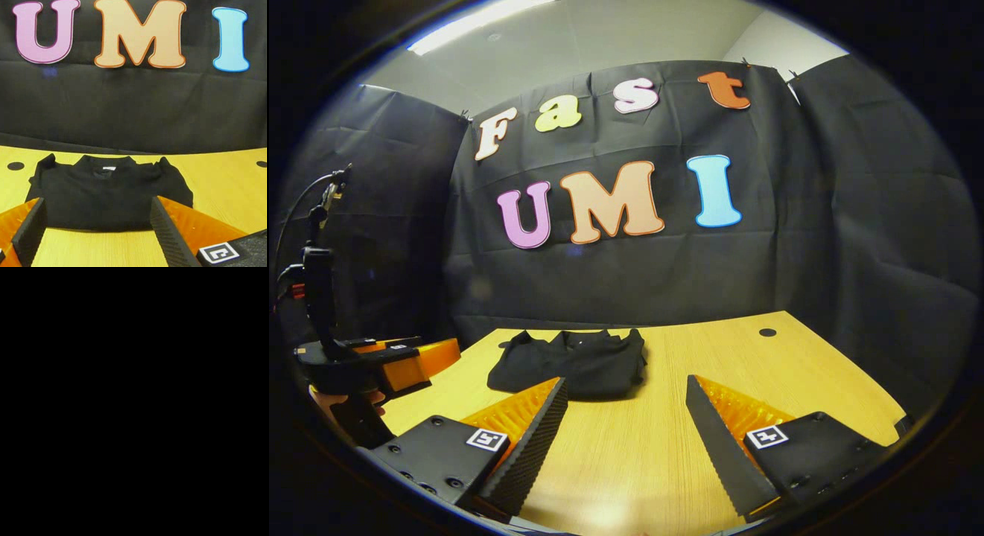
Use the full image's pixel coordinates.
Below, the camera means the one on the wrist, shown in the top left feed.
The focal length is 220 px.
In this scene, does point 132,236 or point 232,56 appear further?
point 232,56

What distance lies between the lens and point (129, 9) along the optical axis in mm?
660

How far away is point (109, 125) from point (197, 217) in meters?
0.709

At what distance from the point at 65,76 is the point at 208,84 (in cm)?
53.6

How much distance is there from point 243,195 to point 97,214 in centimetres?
34.3

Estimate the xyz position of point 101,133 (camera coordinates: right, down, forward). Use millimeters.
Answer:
(-123, 3, 827)

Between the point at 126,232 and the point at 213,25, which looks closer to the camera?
the point at 126,232

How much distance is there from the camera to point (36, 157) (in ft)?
2.016

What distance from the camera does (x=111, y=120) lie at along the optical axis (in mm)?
809

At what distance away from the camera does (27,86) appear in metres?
0.762

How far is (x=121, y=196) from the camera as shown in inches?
18.83

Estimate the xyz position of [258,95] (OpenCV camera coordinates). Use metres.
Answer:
(0.477, -0.139, 0.707)

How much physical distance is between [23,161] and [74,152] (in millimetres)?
295

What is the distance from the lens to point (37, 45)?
0.719 meters

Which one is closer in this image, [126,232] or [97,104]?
[126,232]

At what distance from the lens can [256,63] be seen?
66.5 cm

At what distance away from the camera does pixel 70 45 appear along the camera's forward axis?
28.19 inches
